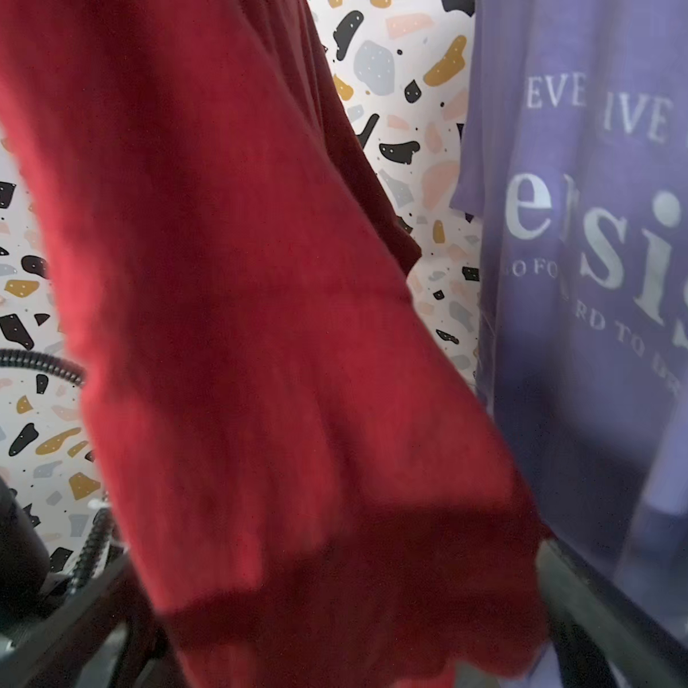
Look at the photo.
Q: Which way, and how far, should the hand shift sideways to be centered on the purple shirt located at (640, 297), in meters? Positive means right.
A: 0.115
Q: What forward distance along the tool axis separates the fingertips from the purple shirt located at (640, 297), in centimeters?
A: 8.4
